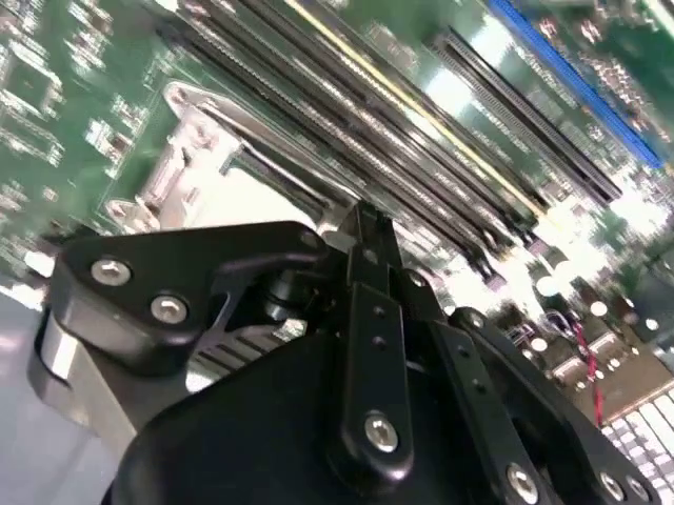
Estimate the distance from the camera to the surface at (124,164). I need it in cm. Just the number. 16
Estimate the distance from the camera to the surface at (492,257). I need it in cm. Just the number. 16
Estimate the distance from the camera to the surface at (495,339). I need it in cm. Just the number. 12
